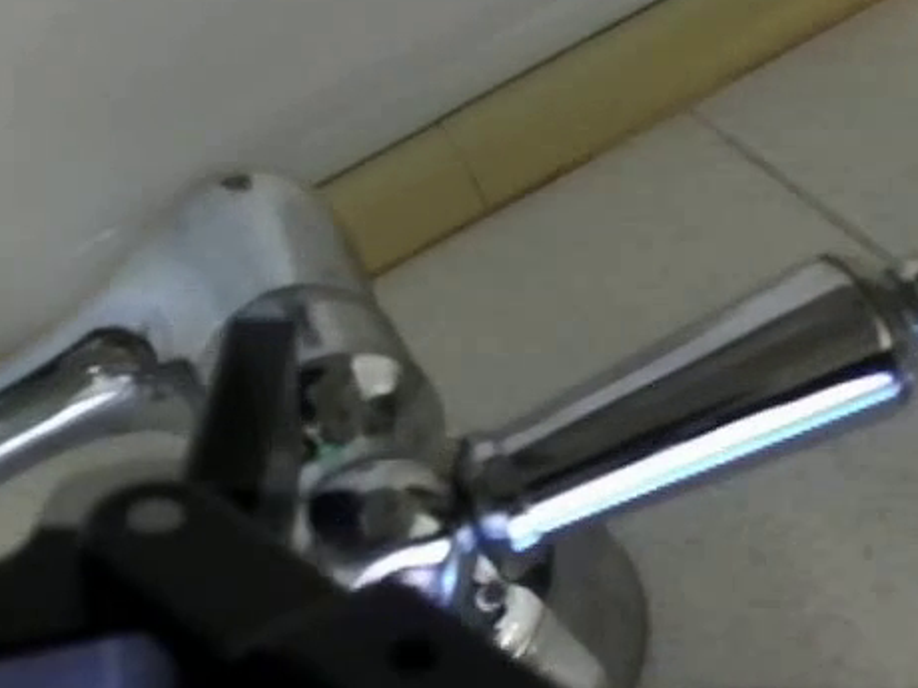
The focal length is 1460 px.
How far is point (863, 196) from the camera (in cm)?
32.4
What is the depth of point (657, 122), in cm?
37.6
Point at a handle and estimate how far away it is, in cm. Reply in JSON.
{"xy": [791, 365], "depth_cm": 16.9}
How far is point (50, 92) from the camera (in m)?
0.414
